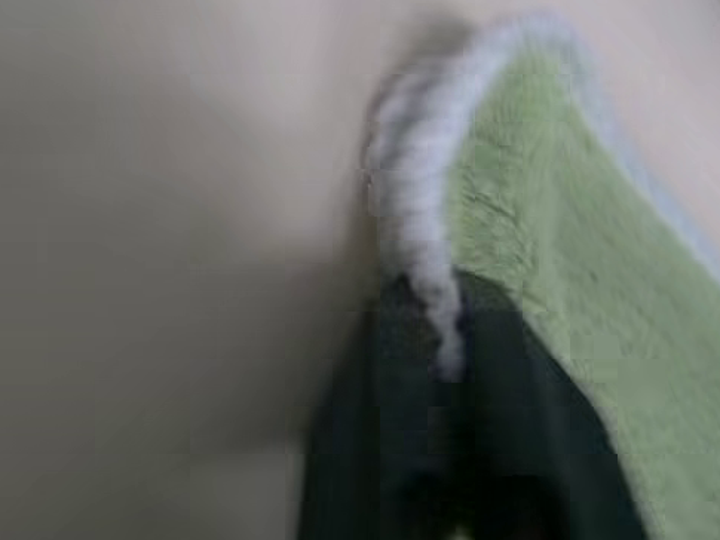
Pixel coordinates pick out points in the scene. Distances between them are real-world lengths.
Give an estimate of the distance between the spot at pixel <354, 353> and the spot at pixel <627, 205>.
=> My estimate is 95 mm.
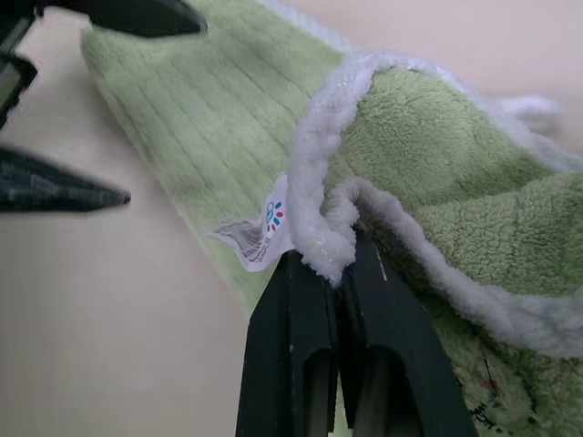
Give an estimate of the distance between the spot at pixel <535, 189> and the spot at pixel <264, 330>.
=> My estimate is 74 mm.
